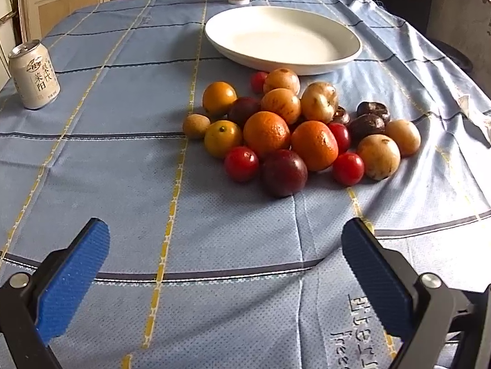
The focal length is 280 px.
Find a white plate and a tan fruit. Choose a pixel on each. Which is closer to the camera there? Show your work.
White plate: at (263, 37), depth ≈ 46.8 cm
Tan fruit: at (280, 102), depth ≈ 26.1 cm
Comparison: 26.1 < 46.8
Closer to the camera: tan fruit
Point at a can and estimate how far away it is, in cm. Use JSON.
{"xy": [30, 66], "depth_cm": 30.5}
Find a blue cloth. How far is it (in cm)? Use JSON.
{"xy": [224, 315], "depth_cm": 15.4}
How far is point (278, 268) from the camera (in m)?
0.179
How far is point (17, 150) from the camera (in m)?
0.283
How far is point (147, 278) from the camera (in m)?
0.177
